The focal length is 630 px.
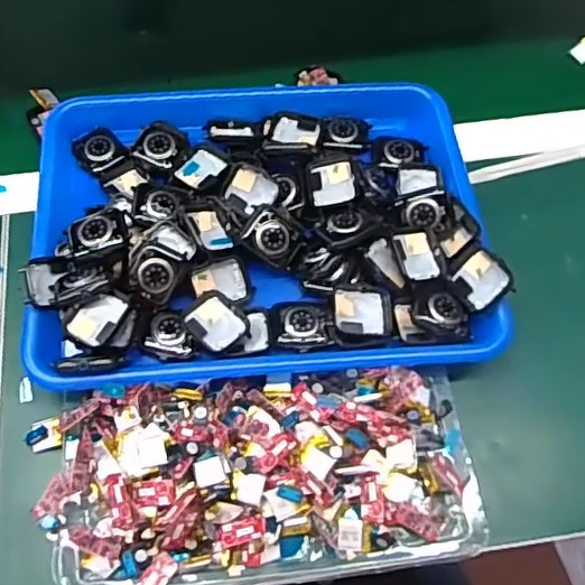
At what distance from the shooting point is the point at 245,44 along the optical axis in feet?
4.592

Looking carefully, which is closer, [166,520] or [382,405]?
[166,520]

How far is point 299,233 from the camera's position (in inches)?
17.96

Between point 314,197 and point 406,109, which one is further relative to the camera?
point 406,109

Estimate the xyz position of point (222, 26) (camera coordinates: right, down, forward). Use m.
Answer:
(-0.156, -0.595, 1.359)

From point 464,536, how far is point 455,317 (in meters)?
0.136

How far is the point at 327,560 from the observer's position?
392mm

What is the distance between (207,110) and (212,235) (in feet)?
0.433

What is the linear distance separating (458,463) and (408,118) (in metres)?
0.271

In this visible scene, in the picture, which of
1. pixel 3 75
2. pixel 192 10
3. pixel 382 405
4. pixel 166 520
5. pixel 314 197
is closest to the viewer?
pixel 166 520

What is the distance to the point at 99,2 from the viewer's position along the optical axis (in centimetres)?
123.8

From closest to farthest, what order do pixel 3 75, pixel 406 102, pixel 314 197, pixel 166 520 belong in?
pixel 166 520, pixel 314 197, pixel 406 102, pixel 3 75

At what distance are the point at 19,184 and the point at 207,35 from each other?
3.234ft

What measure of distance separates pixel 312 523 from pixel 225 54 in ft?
4.043

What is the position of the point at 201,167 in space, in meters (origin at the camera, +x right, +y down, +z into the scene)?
(-0.071, -0.097, 0.477)

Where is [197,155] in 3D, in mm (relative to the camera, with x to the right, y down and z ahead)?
(-74, -108, 479)

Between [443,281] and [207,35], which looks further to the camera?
[207,35]

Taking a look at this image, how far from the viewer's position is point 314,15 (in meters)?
1.427

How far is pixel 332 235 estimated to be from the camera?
44.6cm

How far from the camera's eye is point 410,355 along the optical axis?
0.421 metres

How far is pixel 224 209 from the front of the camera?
1.518ft

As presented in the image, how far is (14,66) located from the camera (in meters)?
1.199

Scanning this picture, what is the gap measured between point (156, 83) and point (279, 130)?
3.220 feet
